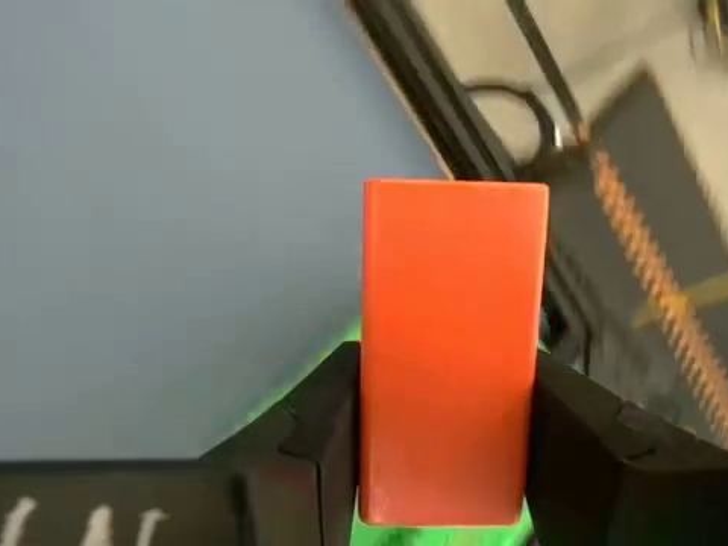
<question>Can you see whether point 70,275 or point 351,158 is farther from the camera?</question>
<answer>Point 351,158.</answer>
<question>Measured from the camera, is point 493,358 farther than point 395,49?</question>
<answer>Nope.</answer>
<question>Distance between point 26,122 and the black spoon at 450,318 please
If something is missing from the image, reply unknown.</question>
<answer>unknown</answer>
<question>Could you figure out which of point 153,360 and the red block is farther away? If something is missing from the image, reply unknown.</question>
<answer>Point 153,360.</answer>
